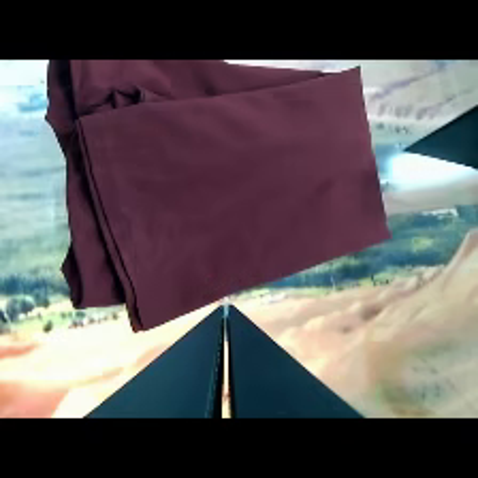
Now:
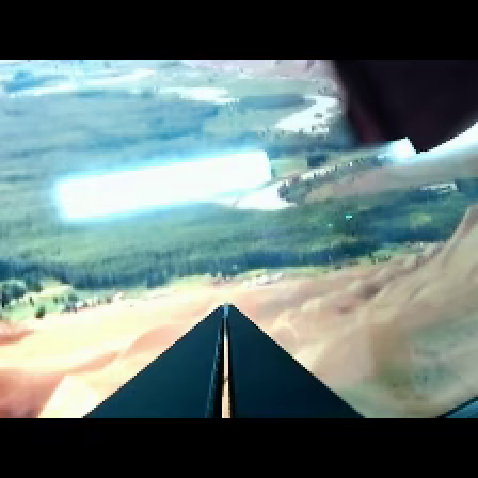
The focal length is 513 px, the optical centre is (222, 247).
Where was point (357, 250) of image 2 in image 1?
[359, 273]
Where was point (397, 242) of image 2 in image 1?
[399, 265]
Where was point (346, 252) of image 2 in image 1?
[348, 275]
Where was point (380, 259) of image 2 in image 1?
[382, 282]
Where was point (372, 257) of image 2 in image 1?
[373, 279]
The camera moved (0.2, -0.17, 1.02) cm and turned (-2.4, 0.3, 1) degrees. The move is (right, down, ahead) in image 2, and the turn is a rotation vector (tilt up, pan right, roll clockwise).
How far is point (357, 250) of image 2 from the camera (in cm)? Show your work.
Match in image 1: (359, 273)
Lens distortion: small
With the camera's turn undone = (359, 273) rotated by (2.4, -0.3, -1) degrees = (356, 249)
Shift in x = 356 - 357 = -1 px, too small to triangulate
Depth by eye ≈ 51.7 cm
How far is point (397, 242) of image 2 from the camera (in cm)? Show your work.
Match in image 1: (399, 265)
Lens distortion: small
With the camera's turn undone = (399, 265) rotated by (2.4, -0.3, -1) degrees = (396, 240)
Shift in y = 240 - 242 = -2 px, too small to triangulate
Depth by eye ≈ 54.1 cm
